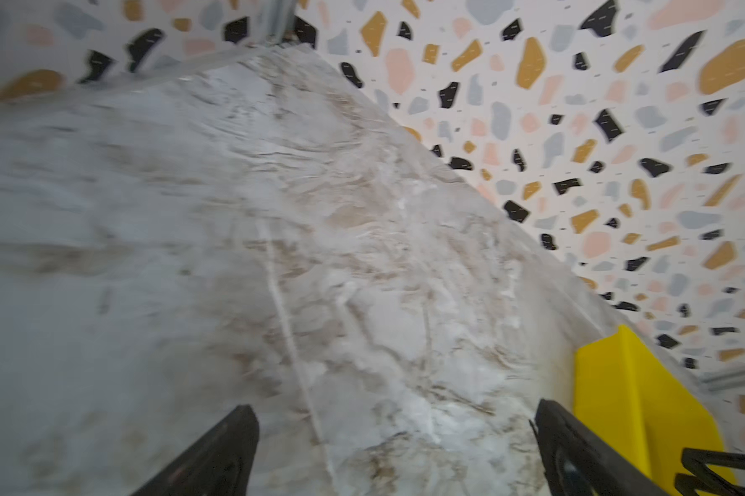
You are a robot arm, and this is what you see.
1. how far the bin at (x=620, y=389) from gripper fingers
0.354 m
